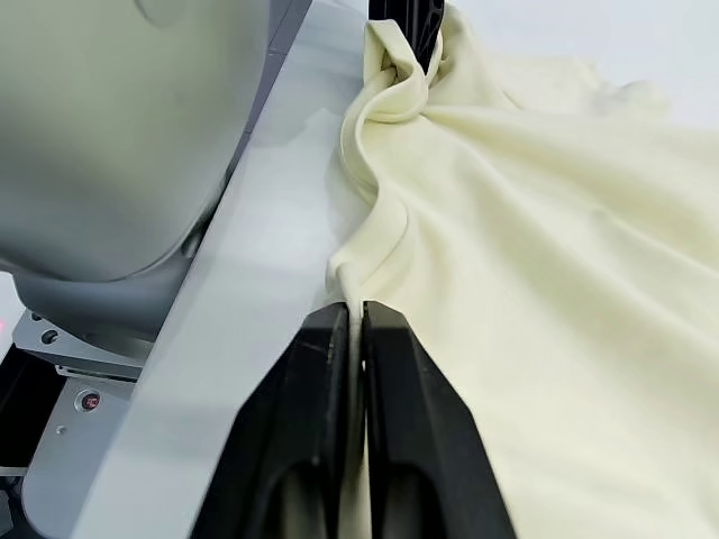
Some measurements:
the point at (227, 373) depth from viewpoint: 0.11m
line length the point at (439, 266) to the point at (227, 373): 0.08m
farther item, the point at (208, 301) vs the point at (297, 90): the point at (297, 90)
distance the point at (387, 362) to the point at (179, 482): 0.07m
the point at (387, 362) camera distance: 0.07m
